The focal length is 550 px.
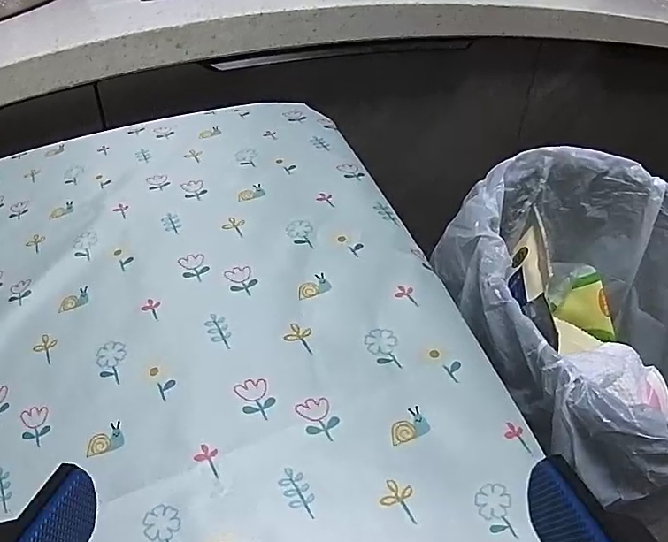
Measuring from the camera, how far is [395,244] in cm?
32.1

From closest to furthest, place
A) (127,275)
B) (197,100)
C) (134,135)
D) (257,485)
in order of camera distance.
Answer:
(257,485) → (127,275) → (134,135) → (197,100)

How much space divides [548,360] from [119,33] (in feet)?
1.45

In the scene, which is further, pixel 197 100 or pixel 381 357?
pixel 197 100

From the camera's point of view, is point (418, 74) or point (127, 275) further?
point (418, 74)

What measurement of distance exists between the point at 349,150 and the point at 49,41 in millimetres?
312

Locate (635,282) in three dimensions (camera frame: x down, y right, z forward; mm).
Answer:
(7, 267, 430)

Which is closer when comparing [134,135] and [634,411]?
[634,411]

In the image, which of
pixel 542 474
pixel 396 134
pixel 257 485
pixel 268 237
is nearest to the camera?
pixel 542 474

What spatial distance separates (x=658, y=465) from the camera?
23.3cm

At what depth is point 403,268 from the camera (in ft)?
1.01

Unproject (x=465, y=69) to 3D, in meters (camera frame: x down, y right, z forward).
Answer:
(-0.234, 0.154, 0.590)

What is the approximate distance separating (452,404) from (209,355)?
0.389 ft

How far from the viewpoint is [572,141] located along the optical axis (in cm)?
72.1

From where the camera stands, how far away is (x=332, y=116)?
0.58 m

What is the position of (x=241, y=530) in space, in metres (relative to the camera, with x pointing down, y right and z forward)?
(0.102, -0.036, 0.196)

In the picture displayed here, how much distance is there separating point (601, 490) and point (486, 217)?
174mm

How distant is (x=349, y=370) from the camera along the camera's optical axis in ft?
0.83

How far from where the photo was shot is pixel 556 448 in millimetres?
257

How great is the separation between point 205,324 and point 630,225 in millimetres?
348

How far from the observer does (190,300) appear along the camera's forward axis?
286 mm

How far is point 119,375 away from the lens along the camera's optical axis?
0.25 m

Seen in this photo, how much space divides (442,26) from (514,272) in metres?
0.33
